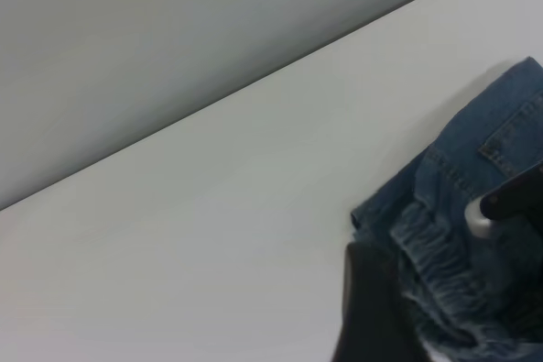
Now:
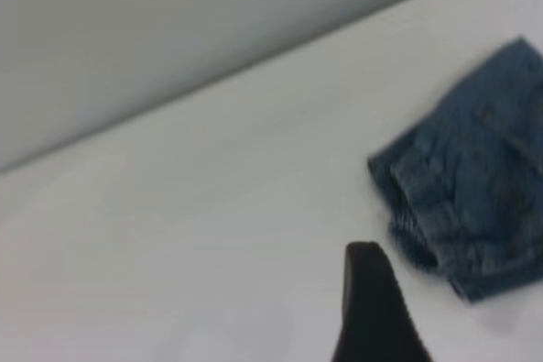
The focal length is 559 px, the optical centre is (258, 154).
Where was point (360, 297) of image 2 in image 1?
on the gripper
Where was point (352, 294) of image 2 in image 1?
on the gripper
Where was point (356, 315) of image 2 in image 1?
on the gripper
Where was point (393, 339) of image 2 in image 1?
on the gripper
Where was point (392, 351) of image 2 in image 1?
on the gripper
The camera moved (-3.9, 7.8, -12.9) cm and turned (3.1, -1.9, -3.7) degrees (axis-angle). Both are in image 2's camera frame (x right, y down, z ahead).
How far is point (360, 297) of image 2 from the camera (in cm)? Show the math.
In image 1: it moves with the camera, so can't triangulate
Estimated depth ≈ 10.0 cm
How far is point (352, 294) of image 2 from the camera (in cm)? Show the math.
In image 1: it moves with the camera, so can't triangulate
Estimated depth ≈ 10.3 cm
